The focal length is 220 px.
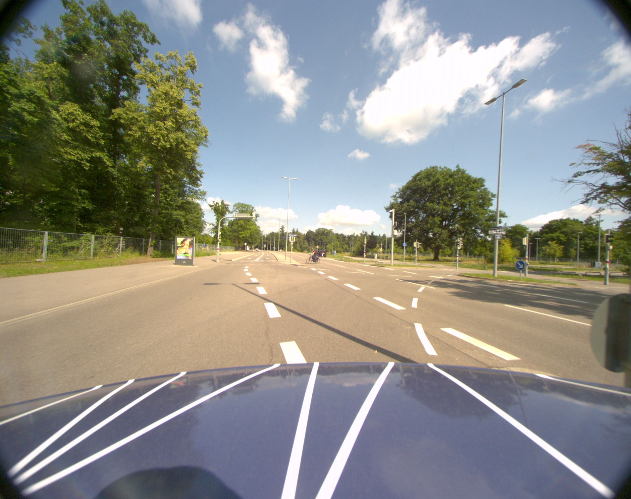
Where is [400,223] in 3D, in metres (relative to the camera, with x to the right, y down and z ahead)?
(18.58, -6.36, 48.92)

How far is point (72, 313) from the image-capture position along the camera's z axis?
5.61 metres

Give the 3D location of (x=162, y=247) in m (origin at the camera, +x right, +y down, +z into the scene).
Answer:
(-21.18, -0.58, 30.45)

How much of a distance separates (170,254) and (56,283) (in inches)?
887

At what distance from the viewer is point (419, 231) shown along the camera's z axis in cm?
4175

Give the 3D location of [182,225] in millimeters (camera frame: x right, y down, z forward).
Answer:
(-23058, -4458, 37965)

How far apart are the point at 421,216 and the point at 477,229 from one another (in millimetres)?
11071

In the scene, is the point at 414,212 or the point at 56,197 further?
the point at 414,212

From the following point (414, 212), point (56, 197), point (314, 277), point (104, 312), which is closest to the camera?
point (104, 312)

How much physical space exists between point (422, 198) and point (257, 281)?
42.8 meters

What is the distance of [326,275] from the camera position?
14.7m

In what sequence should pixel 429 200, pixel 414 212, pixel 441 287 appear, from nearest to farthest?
pixel 441 287
pixel 414 212
pixel 429 200

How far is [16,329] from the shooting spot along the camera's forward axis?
4599 millimetres

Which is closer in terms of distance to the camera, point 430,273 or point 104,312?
point 104,312

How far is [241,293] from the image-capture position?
335 inches

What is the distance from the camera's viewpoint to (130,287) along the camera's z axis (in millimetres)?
9115

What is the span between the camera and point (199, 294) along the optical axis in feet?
26.6

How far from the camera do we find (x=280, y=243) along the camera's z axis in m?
62.5

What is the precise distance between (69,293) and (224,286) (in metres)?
4.90

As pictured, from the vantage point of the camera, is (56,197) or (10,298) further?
(56,197)

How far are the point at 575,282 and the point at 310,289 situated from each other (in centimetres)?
1906

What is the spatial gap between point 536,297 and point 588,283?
11.5 meters

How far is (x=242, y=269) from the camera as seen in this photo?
1863 cm
